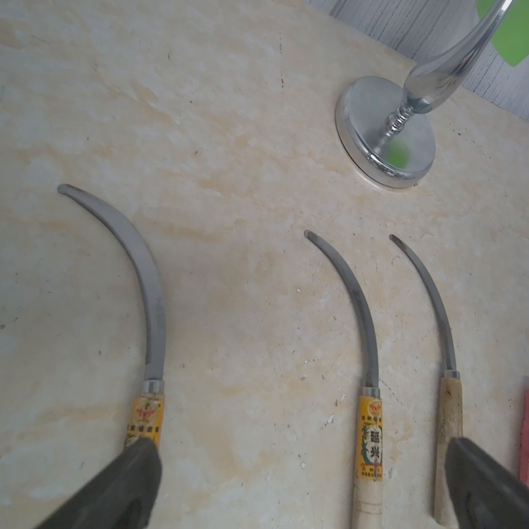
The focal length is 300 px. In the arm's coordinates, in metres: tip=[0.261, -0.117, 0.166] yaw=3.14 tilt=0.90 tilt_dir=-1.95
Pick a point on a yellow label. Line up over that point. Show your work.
Yellow label: at (369, 421)
Where the gripper would land: (211, 417)
Gap right in the picture: about 0.132 m
Gap up in the picture: about -0.006 m
Picture right, in the arm's axes = (cos(yaw), sin(yaw)) = (cos(3.14), sin(3.14)) = (-1.000, 0.002)
Picture up, in the arm's axes = (-sin(yaw), cos(yaw)) = (-0.002, -1.000)
Move = gap right * picture right + gap up * picture up = 0.132 * (-1.000, 0.002) + (-0.006) * (-0.002, -1.000) = (-0.132, 0.006) m
Target = tip + move = (0.261, -0.117) + (-0.132, 0.006) = (0.129, -0.111) m
Distance to move = sqrt((-0.132)^2 + 0.006^2) = 0.132 m
Lined up to begin with (within 0.02 m)? 0.132 >= 0.02, so no
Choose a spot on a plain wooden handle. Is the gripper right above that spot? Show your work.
Plain wooden handle: at (448, 419)
Where the gripper would land: (211, 417)
Gap right in the picture: about 0.231 m
Gap up in the picture: about -0.008 m
Picture right, in the arm's axes = (cos(yaw), sin(yaw)) = (cos(3.14), sin(3.14)) = (-1.000, 0.002)
Picture up, in the arm's axes = (-sin(yaw), cos(yaw)) = (-0.002, -1.000)
Move = gap right * picture right + gap up * picture up = 0.231 * (-1.000, 0.002) + (-0.008) * (-0.002, -1.000) = (-0.231, 0.008) m
Target = tip + move = (0.261, -0.117) + (-0.231, 0.008) = (0.030, -0.109) m
Distance to move = sqrt((-0.231)^2 + 0.008^2) = 0.231 m
Lined up (within 0.02 m)? 0.231 >= 0.02, so no
